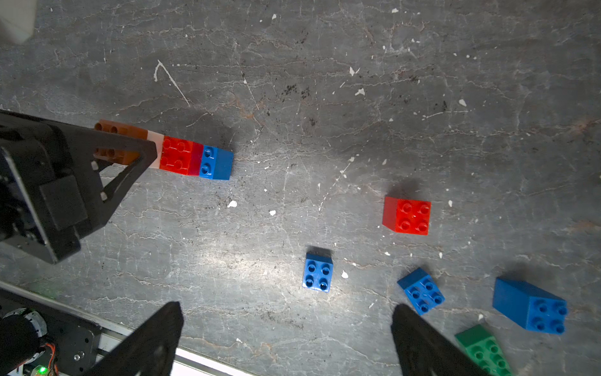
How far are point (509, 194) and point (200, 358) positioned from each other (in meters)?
0.419

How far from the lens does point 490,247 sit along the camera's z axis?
0.255 m

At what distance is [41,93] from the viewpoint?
10.87 inches

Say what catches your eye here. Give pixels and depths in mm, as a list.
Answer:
- green brick (486, 354): 240 mm
- red brick (408, 215): 219 mm

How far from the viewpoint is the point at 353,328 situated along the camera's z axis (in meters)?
0.265

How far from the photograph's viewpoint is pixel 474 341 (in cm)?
24.4

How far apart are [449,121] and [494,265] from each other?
6.33 inches

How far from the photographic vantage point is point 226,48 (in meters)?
0.263

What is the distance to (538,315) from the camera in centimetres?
21.7

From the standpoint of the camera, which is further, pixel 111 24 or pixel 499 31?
pixel 111 24

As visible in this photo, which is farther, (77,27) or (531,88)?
(77,27)

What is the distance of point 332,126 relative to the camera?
260 mm

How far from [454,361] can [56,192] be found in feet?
0.623

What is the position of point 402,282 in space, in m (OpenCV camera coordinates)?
(0.117, 0.102, 0.253)

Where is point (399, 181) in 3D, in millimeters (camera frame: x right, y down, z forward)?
(115, -6, 258)

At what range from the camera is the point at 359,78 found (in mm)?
257

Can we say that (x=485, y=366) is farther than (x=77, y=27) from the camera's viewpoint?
No

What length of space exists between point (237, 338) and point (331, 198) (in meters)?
0.206
